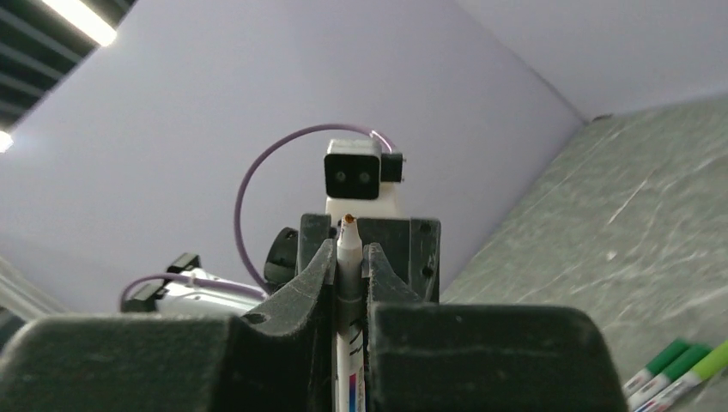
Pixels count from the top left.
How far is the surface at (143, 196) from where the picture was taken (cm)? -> 74.5 cm
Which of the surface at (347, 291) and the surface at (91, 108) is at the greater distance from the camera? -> the surface at (91, 108)
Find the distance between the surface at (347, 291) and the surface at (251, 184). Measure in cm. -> 69.4 cm
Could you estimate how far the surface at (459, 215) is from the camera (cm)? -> 80.7 cm
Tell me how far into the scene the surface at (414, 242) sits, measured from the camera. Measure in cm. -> 25.3 cm
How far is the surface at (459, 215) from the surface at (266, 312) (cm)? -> 76.0 cm
